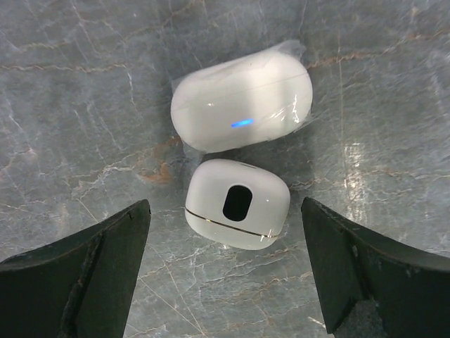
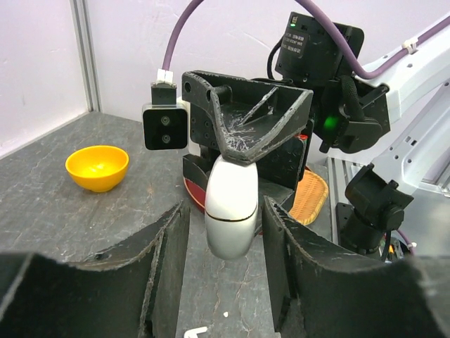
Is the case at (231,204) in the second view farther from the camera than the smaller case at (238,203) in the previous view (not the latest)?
No
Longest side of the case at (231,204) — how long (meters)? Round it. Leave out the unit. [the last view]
0.04
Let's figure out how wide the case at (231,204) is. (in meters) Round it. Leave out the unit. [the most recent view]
0.02
